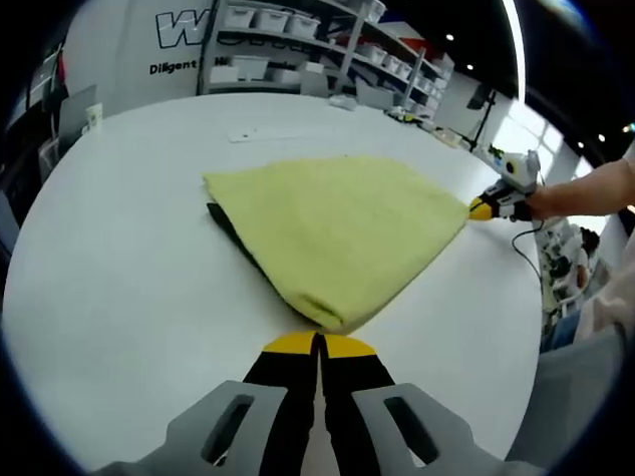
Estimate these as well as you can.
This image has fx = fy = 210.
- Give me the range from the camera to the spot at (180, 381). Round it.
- 3 inches.
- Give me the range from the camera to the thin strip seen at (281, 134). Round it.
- 15 inches.
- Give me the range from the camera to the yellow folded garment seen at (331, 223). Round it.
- 8 inches.
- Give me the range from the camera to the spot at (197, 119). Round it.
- 15 inches.
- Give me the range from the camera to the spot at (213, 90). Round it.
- 61 inches.
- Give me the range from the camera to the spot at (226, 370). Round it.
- 4 inches.
